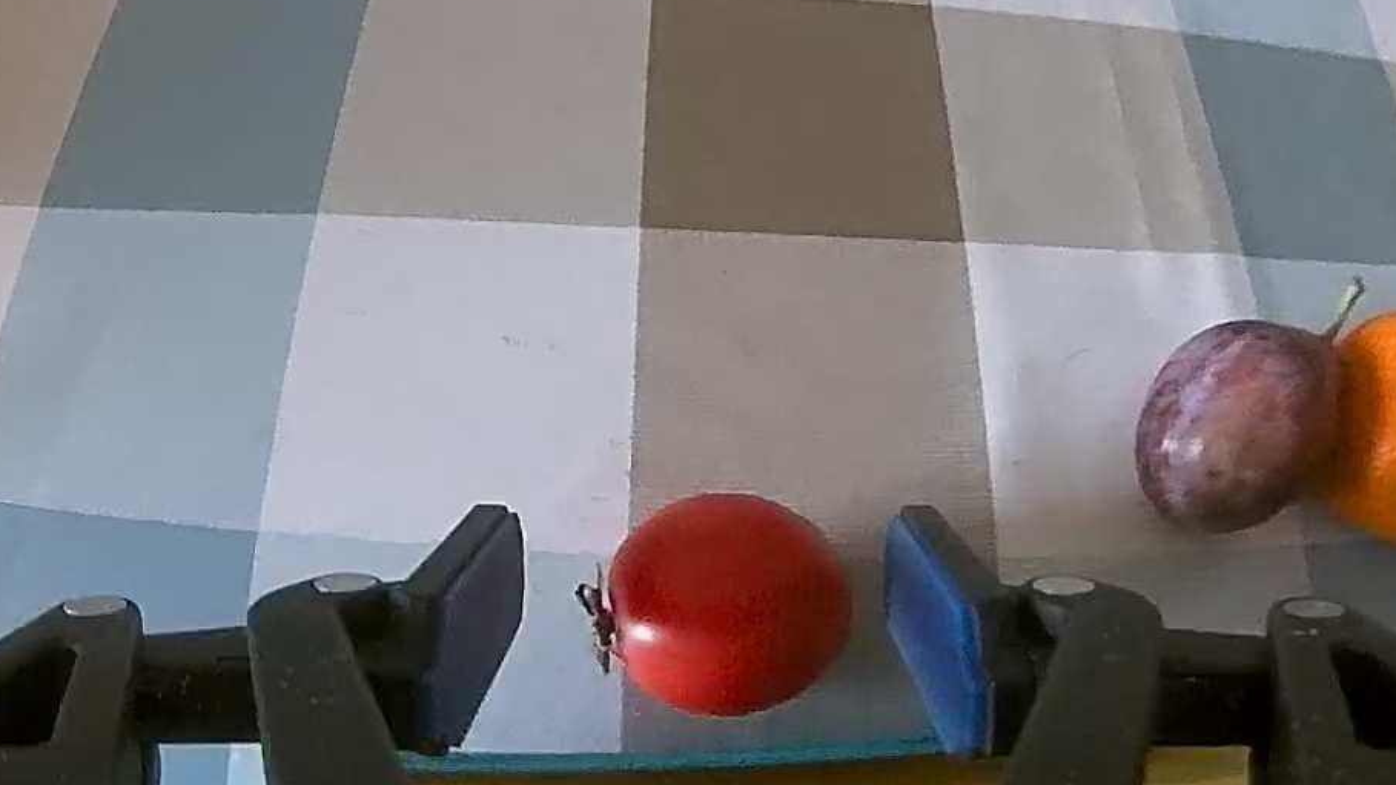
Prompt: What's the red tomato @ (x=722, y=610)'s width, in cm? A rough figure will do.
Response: 3

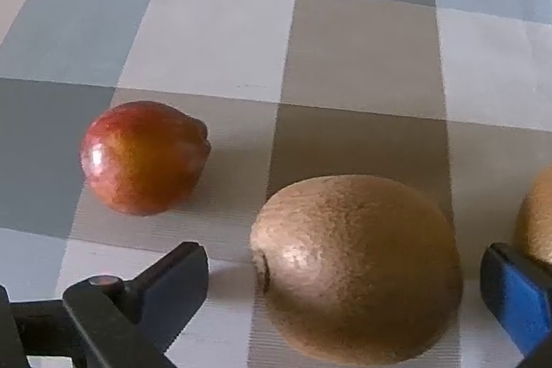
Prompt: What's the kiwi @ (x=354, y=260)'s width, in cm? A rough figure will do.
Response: 5

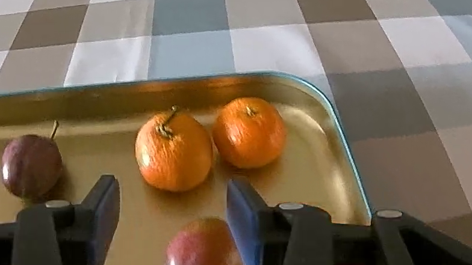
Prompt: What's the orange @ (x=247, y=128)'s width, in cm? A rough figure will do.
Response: 4

